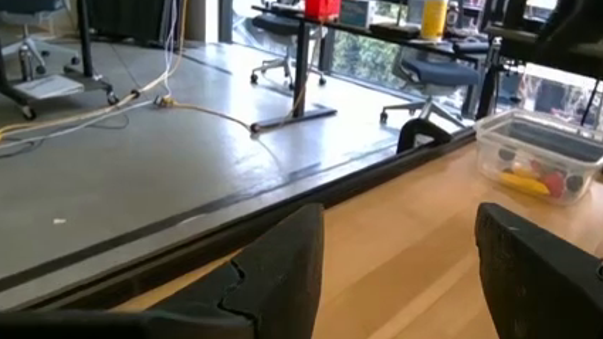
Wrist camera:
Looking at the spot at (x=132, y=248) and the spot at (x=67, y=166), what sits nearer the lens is the spot at (x=132, y=248).
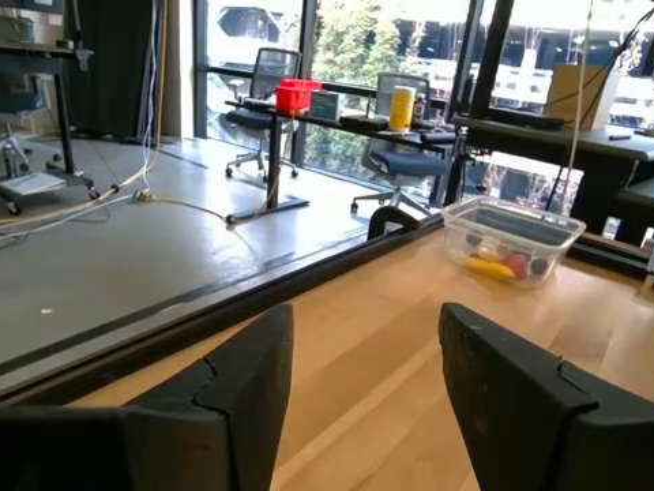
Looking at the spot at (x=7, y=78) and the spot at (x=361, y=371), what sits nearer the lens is the spot at (x=361, y=371).
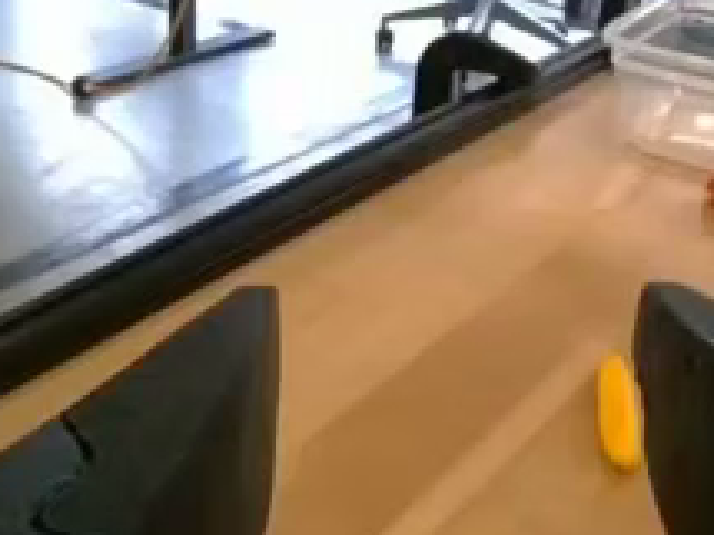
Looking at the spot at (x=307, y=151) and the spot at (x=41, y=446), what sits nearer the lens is the spot at (x=41, y=446).
